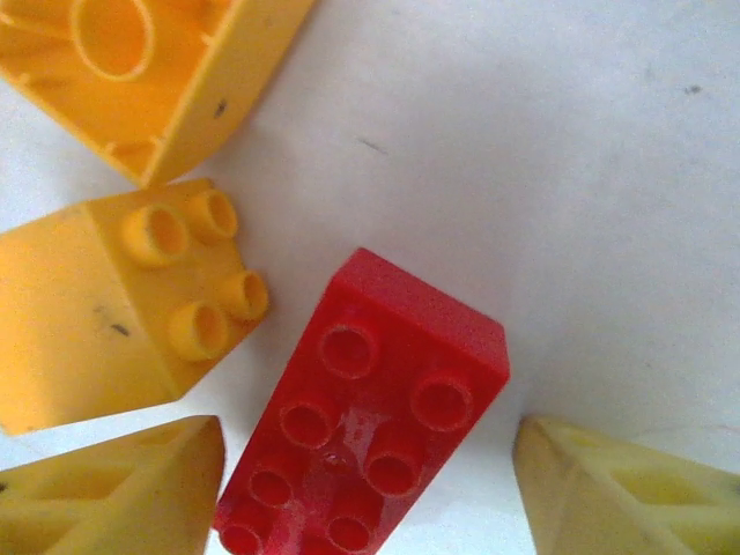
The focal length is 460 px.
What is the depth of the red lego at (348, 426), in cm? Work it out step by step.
Actual size ≈ 3.0 cm
Endpoints: (275, 390), (437, 472)
Size in pixels = √((437 - 275)² + (472 - 390)²) = 182 px
Depth = focal length × actual size / size in pixels = 460 × 3.0 / 182 = 7.6 cm
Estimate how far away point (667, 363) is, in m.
0.081
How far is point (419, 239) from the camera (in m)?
0.084
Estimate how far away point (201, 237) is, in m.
0.080
